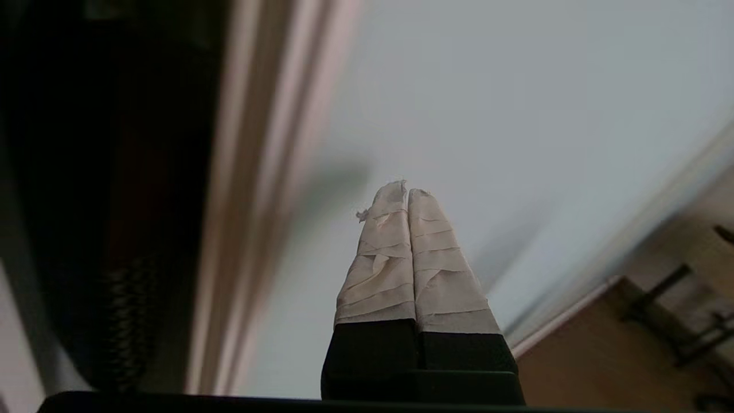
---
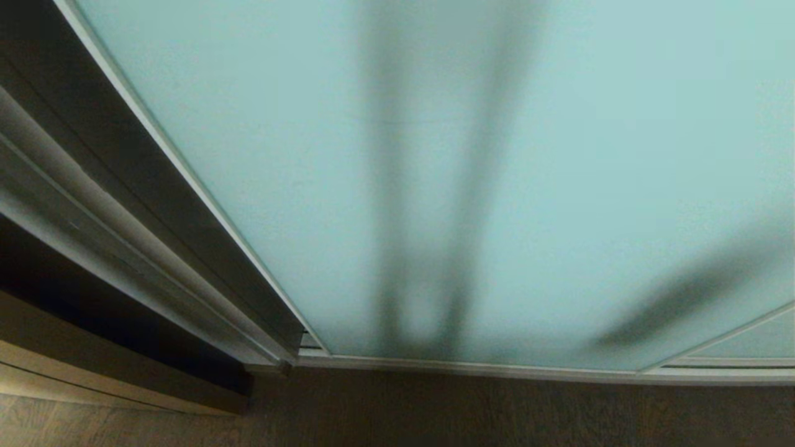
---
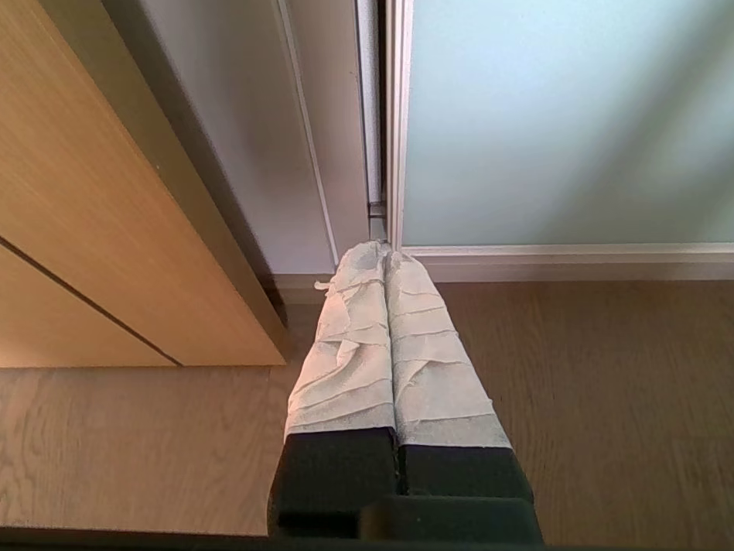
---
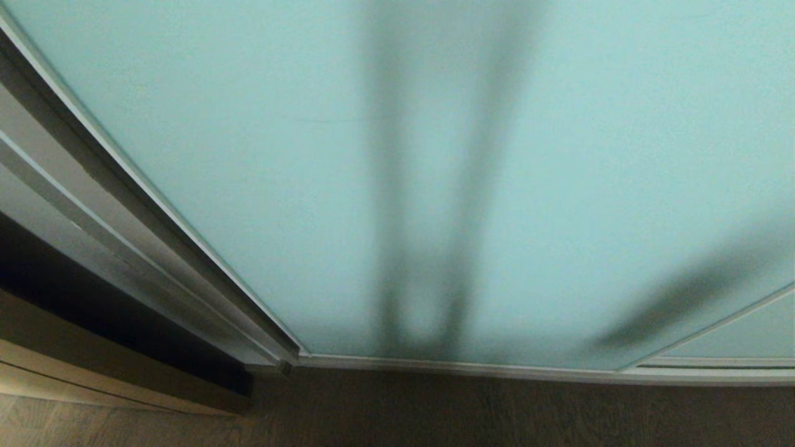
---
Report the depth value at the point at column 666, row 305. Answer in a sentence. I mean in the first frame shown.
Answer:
The distance from the camera to the point at column 666, row 305 is 2.1 metres.
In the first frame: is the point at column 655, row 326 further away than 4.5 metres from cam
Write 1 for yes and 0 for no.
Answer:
0
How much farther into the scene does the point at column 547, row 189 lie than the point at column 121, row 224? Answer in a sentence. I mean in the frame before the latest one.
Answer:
The offset in depth of the point at column 547, row 189 relative to the point at column 121, row 224 is 0.3 metres.
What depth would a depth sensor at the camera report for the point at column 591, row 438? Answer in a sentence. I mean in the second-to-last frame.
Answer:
The point at column 591, row 438 appears at a camera distance of 0.7 metres.
